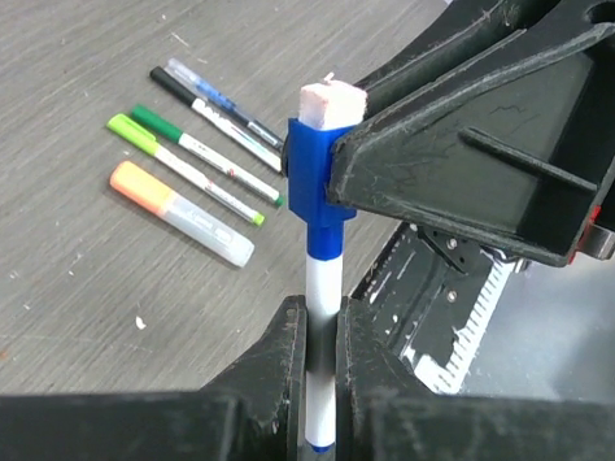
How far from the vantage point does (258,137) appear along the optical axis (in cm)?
46.3

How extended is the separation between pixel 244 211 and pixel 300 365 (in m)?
0.334

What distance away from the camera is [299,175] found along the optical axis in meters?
0.110

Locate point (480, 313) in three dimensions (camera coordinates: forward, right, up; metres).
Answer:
(0.511, 0.178, -0.085)

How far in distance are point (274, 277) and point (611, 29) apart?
0.330 metres

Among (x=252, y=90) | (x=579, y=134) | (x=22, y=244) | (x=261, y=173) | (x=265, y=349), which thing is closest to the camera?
(x=265, y=349)

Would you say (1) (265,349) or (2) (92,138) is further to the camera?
(2) (92,138)

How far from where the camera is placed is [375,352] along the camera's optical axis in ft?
0.323

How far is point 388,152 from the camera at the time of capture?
0.354 feet

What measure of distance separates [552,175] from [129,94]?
366 millimetres

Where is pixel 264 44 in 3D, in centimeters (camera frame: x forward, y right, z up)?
(50.9, -4.3, 18.3)

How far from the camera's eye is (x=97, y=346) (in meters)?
0.341

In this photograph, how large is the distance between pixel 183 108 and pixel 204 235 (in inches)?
4.73

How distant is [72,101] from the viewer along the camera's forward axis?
0.395m

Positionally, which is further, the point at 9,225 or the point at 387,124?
the point at 9,225

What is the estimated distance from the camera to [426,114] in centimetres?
11.0

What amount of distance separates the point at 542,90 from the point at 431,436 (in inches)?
4.78

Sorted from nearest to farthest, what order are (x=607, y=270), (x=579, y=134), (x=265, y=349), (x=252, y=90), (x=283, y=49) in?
(x=265, y=349) < (x=579, y=134) < (x=252, y=90) < (x=283, y=49) < (x=607, y=270)

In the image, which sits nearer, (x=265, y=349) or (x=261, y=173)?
(x=265, y=349)

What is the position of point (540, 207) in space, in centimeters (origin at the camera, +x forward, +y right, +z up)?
(14.3, 6.6, 0.7)

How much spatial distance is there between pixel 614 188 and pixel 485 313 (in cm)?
39.0

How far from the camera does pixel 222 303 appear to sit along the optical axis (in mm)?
392

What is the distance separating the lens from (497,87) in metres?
0.120
